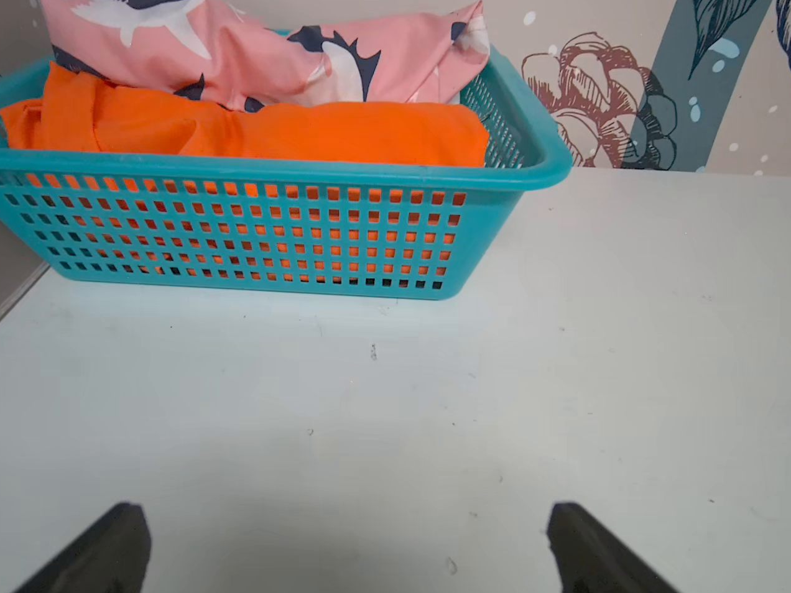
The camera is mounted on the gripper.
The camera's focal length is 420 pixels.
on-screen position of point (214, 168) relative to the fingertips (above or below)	above
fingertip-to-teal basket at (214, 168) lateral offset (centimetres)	left: 7
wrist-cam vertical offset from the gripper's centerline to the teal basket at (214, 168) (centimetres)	up: 4
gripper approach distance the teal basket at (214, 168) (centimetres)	14
